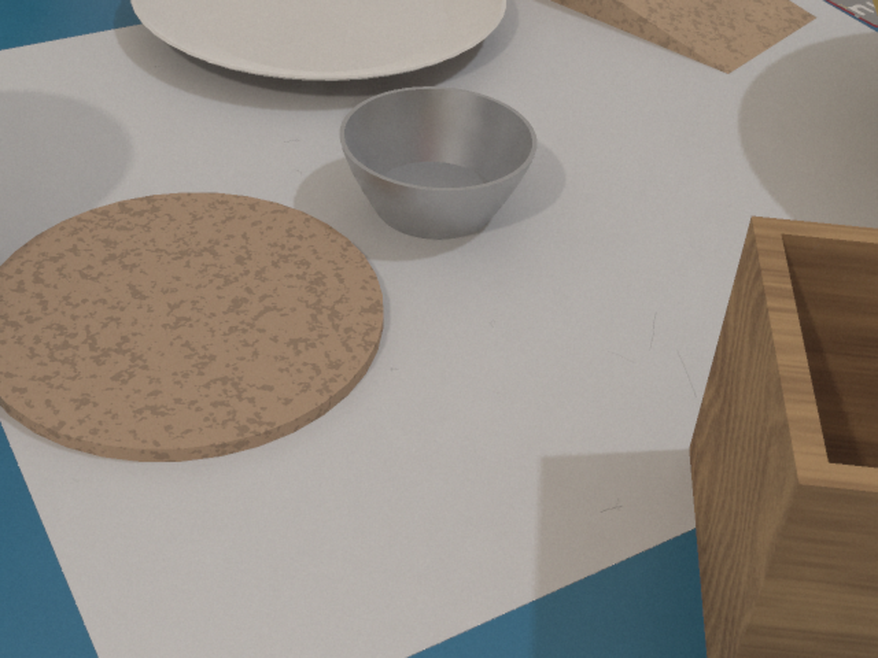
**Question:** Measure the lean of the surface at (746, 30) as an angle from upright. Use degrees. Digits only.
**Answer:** 78

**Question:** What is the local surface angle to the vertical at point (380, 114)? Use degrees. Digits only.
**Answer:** 20

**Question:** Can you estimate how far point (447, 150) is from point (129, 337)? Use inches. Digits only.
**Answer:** 5

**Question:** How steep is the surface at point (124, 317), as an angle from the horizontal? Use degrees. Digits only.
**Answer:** 0

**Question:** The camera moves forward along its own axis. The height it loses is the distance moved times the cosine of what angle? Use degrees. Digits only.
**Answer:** 50

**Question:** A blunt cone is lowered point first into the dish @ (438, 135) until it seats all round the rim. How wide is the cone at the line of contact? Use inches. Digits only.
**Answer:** 2

